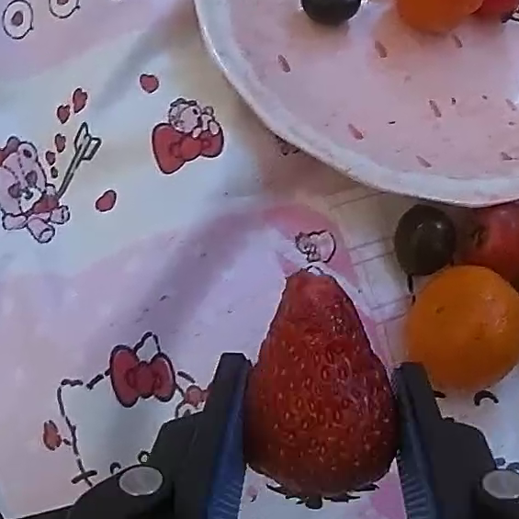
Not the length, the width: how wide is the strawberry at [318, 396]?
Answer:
The width of the strawberry at [318, 396] is 27 mm.
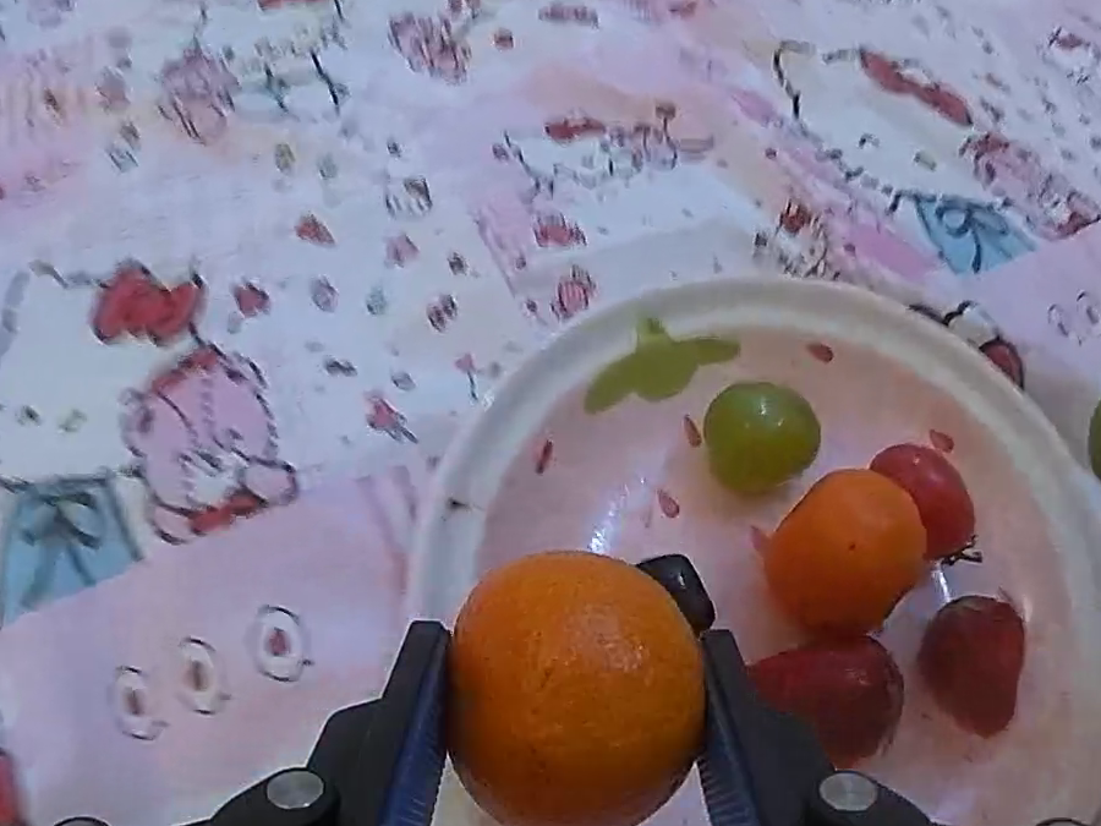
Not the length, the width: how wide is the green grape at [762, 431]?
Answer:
The width of the green grape at [762, 431] is 32 mm.
